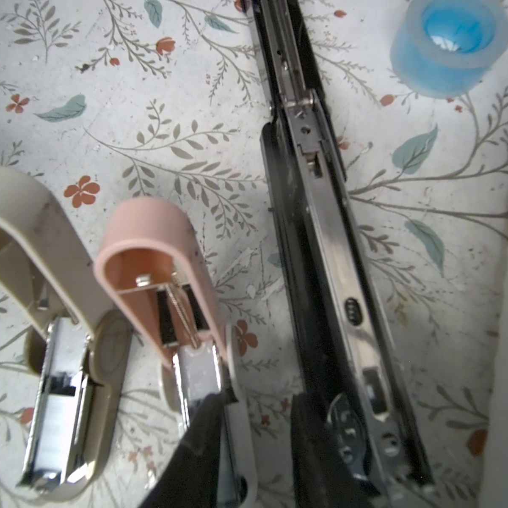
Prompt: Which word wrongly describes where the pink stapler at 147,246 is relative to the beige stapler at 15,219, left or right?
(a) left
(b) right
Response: a

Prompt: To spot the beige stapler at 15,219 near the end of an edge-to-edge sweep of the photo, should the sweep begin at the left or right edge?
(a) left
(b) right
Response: b

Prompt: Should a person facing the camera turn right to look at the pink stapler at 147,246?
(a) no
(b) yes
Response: b

